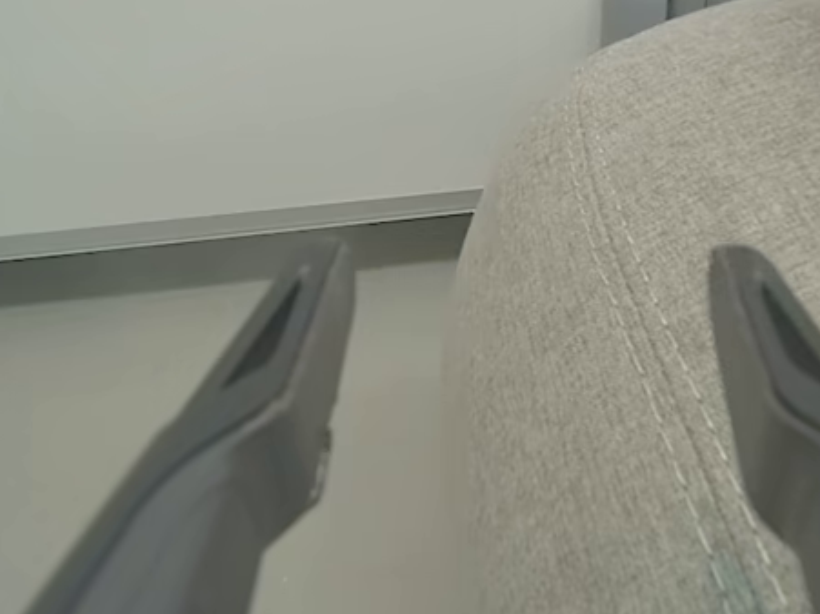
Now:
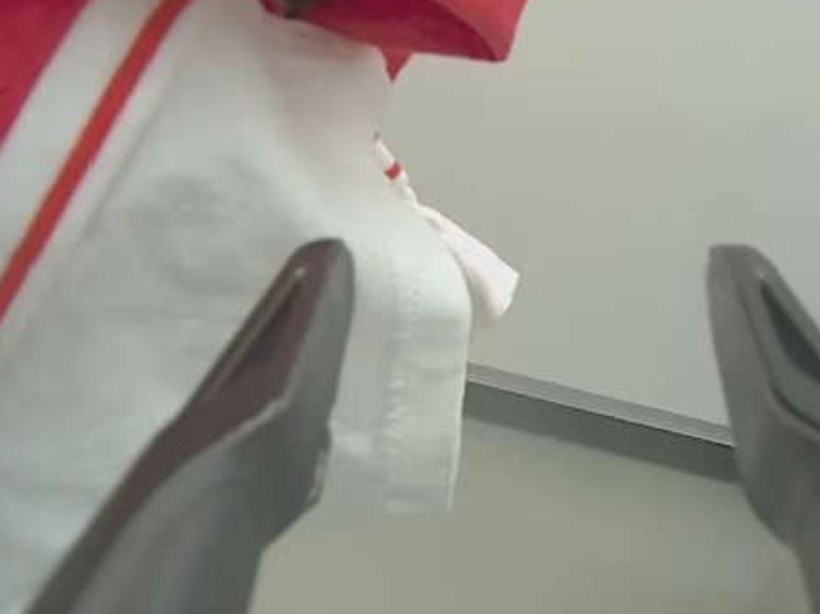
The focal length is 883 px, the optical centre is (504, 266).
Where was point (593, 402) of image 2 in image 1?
[284, 220]
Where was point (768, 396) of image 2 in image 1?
on the gripper
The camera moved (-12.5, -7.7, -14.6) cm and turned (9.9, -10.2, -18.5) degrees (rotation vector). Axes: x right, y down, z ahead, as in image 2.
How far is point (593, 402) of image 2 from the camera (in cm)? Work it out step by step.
In image 1: (284, 220)
Lens distortion: small
With the camera's turn undone = (284, 220) rotated by (-9.9, 10.2, 18.5) degrees = (444, 329)
Parallax in x = 444 − 593 = -149 px
Pixels from centre = 444 − 504 = -60 px
Depth = (focal length × move right − pixels from centre × move ahead) / parallax = (883 × (-12.5) − (-60) × (-14.6)) / (-149) = (-11037.5 − 876) / (-149) = -11913.5 / (-149) = 80.0 cm
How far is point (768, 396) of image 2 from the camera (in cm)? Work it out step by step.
In image 1: it moves with the camera, so can't triangulate
Estimated depth ≈ 8.4 cm
